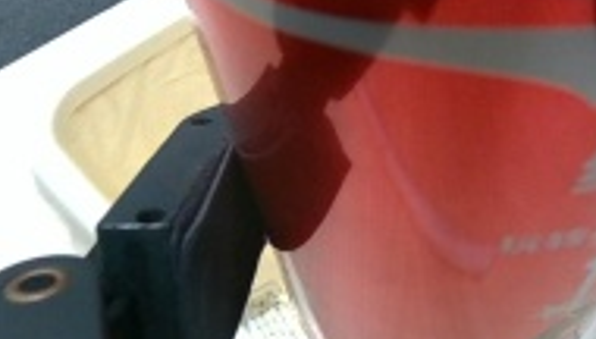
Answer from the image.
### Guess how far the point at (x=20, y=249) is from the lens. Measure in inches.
About 14.0 in

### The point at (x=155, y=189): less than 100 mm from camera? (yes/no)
Yes

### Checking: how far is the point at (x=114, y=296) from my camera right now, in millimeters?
About 75 mm

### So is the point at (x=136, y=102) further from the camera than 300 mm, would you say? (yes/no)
No

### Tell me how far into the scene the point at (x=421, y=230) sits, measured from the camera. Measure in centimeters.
About 6.6 cm

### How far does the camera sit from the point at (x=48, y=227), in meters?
About 0.363 m

